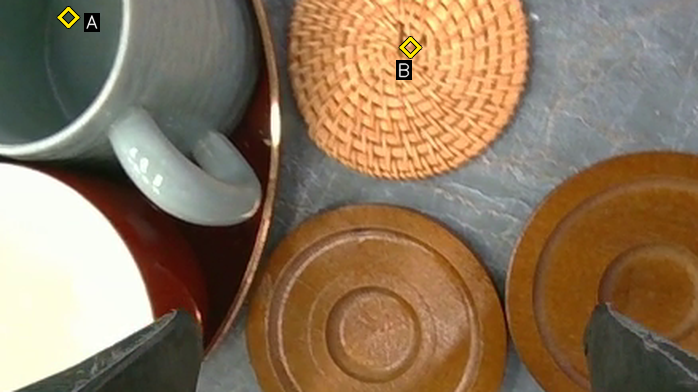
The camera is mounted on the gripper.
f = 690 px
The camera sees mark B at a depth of 0.269 metres.
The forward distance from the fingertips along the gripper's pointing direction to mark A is 0.184 metres.
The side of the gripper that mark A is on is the left.
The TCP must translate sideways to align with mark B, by 0.006 metres right.
